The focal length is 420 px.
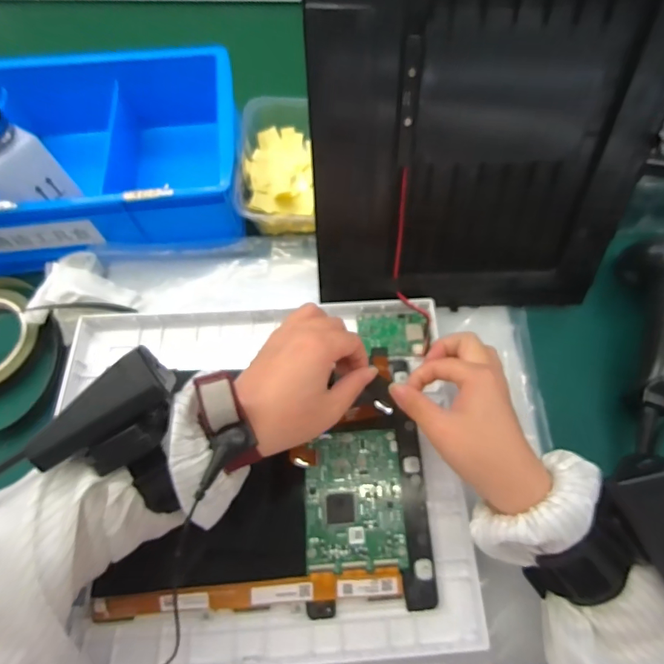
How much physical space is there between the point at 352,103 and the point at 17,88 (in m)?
0.396

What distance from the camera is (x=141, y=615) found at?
0.953ft

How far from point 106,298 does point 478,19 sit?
0.352 m

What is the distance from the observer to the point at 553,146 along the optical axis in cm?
28.5

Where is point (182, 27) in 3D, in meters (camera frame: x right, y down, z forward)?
(-0.302, -0.626, 0.883)

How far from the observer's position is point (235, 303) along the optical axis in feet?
1.305

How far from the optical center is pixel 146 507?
0.771 feet

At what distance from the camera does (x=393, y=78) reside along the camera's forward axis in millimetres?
252

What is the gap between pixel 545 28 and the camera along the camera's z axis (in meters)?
0.242

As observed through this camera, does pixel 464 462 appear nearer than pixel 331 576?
Yes

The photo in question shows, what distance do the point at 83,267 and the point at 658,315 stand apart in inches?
19.92

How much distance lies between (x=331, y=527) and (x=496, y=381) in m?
0.154

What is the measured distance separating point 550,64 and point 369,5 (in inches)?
4.75

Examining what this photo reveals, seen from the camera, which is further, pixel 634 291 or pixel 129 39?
pixel 129 39

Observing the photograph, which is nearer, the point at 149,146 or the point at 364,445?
the point at 364,445

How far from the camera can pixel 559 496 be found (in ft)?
0.736

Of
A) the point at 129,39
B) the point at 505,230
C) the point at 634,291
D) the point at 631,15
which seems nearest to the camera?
the point at 631,15

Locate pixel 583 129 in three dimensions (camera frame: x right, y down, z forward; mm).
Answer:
(173, -139, 275)

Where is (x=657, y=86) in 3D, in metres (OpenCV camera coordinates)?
(0.214, -0.160, 0.260)

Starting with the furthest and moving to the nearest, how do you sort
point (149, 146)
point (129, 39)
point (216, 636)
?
1. point (129, 39)
2. point (149, 146)
3. point (216, 636)

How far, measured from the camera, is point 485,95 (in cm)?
26.5

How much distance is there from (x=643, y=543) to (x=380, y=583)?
0.160m

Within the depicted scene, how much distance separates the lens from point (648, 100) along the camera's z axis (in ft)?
0.869
